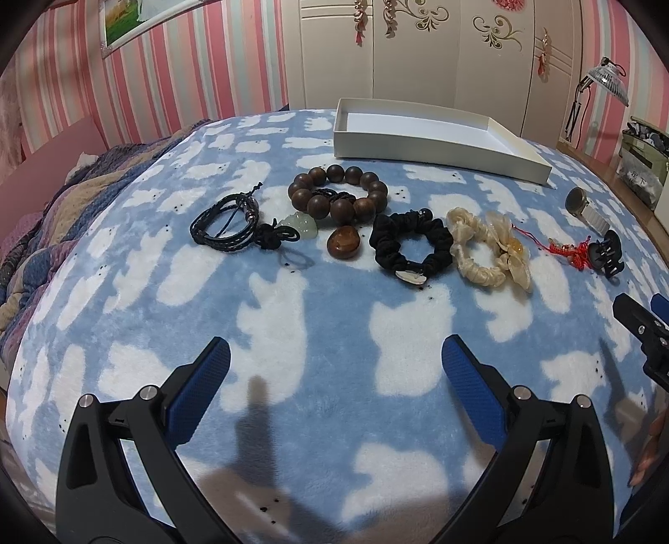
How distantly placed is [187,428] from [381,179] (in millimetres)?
271

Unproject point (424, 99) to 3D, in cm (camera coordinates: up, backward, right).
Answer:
(78.4, -97.2, 42.0)

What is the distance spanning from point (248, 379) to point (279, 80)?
1892 mm

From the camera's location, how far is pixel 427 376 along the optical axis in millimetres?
125

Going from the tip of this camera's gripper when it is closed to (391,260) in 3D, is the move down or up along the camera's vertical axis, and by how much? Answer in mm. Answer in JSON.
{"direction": "up", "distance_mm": 39}

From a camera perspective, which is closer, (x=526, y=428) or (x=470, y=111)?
(x=526, y=428)

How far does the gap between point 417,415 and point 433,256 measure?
0.348ft

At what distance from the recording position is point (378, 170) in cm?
28.1

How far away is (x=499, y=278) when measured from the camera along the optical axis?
15.6 cm

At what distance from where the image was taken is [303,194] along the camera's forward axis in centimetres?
21.1

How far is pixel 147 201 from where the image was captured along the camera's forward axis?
0.26m

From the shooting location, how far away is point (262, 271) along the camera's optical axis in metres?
0.18

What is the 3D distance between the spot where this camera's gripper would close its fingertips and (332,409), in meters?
0.04

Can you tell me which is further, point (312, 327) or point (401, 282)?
point (401, 282)

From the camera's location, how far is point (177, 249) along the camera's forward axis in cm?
19.6

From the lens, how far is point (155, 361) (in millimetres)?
129

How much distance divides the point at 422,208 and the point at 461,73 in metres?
1.17

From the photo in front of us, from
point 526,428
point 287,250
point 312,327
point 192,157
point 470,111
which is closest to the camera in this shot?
point 526,428

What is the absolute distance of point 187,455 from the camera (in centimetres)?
9.2

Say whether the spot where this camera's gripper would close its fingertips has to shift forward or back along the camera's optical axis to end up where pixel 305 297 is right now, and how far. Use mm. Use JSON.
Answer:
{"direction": "forward", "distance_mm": 33}

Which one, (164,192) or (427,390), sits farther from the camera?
(164,192)

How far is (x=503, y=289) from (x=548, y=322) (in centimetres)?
4.7

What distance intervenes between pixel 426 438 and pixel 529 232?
0.22m

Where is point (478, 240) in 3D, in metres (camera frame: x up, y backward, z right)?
(0.023, -0.197, 0.125)

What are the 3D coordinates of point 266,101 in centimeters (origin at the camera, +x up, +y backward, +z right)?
(118.7, -153.0, -48.7)

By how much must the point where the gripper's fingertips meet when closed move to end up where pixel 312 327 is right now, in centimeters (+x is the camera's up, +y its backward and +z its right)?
(0.0, -1.8, -1.3)

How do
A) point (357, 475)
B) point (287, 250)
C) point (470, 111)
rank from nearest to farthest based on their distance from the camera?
point (357, 475)
point (287, 250)
point (470, 111)
